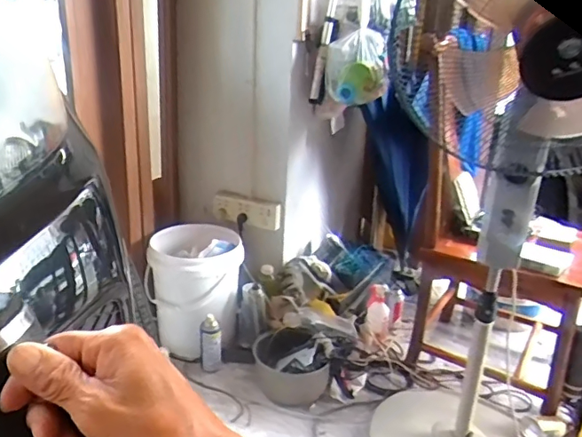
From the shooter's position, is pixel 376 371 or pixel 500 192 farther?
pixel 376 371

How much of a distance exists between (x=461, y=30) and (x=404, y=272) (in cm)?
89.7

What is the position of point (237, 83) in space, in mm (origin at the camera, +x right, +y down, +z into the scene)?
(-169, -422, 1610)

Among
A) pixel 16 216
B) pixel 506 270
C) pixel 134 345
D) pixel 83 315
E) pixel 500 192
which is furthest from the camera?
pixel 506 270

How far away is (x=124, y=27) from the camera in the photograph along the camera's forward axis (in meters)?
1.366

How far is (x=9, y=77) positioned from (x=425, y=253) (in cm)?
123.8

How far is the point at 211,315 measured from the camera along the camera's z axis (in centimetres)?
149.1

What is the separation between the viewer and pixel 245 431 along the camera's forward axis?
4.476ft

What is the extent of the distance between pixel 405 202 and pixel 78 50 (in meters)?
1.150

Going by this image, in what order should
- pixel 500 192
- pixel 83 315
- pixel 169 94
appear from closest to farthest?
pixel 83 315
pixel 500 192
pixel 169 94

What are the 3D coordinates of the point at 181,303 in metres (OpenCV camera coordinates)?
(-0.321, 0.248, 1.491)

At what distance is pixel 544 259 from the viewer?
1.352 metres

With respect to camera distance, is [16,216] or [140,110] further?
[140,110]

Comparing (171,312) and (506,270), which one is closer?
(506,270)

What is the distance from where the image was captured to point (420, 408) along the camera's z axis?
1.468m

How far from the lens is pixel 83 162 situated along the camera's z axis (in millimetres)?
586

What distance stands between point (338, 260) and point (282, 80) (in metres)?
0.670

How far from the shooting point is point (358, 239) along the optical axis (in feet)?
7.381

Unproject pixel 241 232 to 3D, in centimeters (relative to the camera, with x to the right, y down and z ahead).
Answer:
(-16.2, 4.5, 168.6)

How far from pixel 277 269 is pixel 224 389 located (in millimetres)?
409

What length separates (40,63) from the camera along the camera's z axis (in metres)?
0.540

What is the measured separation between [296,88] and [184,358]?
882mm

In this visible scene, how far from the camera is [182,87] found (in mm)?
1695
